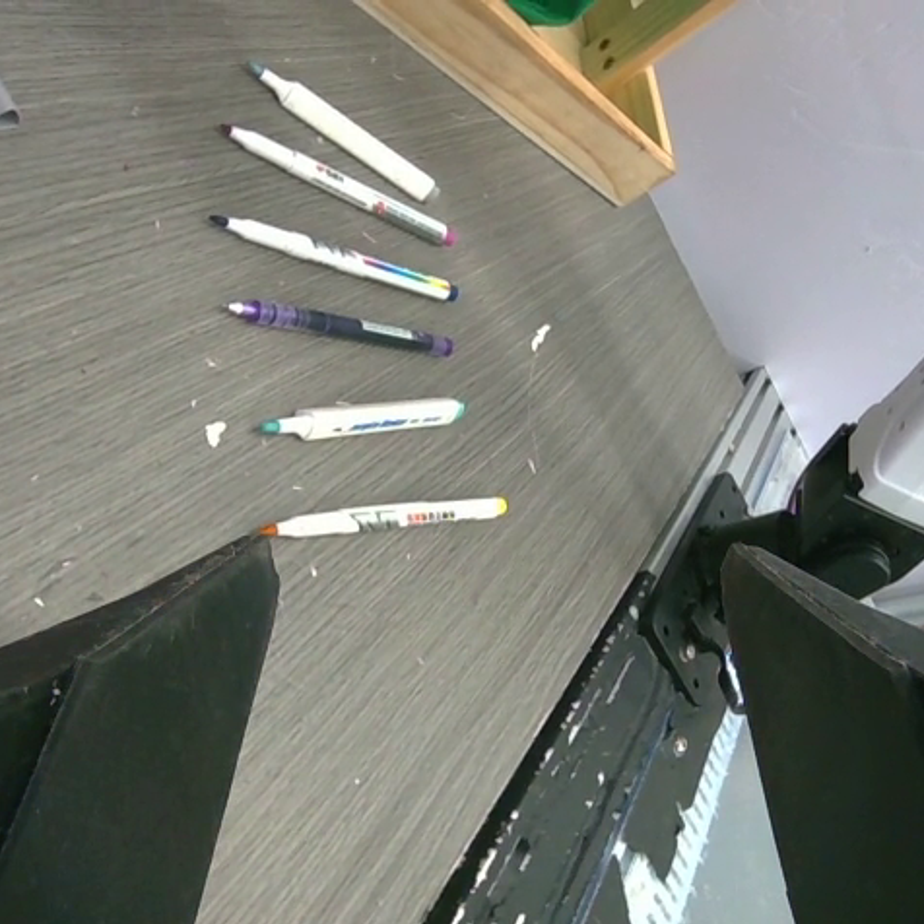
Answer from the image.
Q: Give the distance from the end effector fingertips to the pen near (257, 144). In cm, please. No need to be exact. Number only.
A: 26
